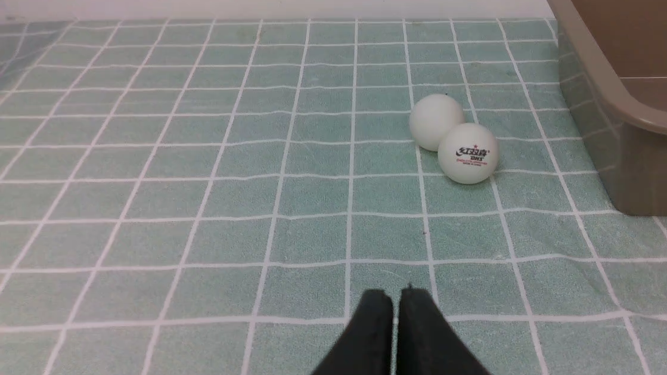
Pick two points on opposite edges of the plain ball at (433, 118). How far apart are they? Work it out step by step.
True span ≈ 3.9 cm
Endpoints: (414, 139), (453, 98)
Apparent span = √((453 - 414)² + (139 - 98)²) = 57 px
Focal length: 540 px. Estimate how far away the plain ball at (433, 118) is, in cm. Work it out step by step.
Depth = focal length × true span / apparent span = 540 × 3.9 / 57 = 36.9 cm
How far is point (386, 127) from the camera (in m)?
0.406
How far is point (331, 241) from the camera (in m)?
0.316
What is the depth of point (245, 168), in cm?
36.7
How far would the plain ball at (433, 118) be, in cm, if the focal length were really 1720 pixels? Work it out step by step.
Depth = focal length × true span / apparent span = 1720 × 3.9 / 57 = 117.7 cm
